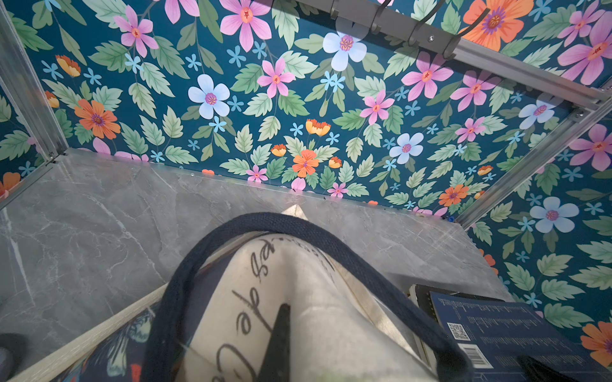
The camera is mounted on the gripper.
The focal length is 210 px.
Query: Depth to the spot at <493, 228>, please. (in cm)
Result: 66.9 cm
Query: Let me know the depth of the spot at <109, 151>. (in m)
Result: 0.540 m
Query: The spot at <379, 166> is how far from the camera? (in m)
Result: 0.597 m
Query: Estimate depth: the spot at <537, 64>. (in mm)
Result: 441 mm
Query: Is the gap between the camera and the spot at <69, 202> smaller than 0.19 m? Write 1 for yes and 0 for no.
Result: 0
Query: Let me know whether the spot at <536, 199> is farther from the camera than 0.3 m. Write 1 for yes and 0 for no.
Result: 1
